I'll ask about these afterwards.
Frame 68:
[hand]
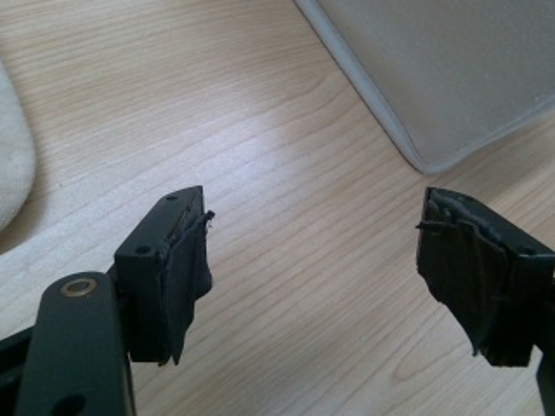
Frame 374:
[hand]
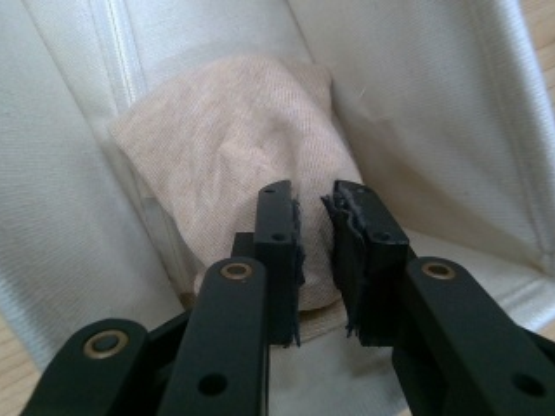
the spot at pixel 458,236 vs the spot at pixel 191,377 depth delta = 4 cm
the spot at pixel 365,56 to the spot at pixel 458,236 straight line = 6 cm
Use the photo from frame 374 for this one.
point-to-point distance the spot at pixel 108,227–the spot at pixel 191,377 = 6 cm
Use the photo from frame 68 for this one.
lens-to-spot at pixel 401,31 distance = 15 cm
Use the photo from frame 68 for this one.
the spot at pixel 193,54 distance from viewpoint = 17 cm
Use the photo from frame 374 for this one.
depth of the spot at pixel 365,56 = 11 cm
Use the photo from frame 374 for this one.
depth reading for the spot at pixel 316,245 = 10 cm
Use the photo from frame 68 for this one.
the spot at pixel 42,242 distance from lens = 13 cm
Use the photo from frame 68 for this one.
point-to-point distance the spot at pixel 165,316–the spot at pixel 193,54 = 13 cm
